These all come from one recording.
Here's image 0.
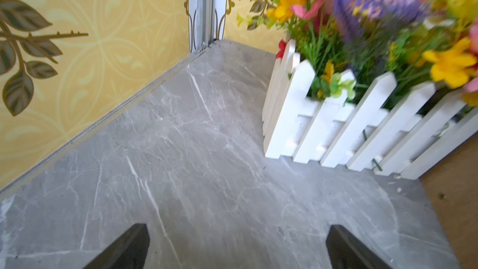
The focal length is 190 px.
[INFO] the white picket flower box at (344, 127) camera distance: 204mm
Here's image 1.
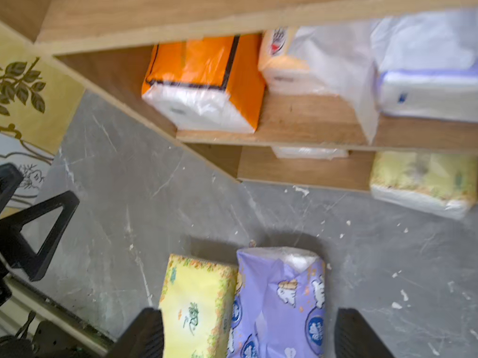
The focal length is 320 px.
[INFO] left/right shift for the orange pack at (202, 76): 33mm to the left
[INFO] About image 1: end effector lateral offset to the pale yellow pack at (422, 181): 176mm to the right
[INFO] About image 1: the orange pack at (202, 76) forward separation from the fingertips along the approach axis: 175mm
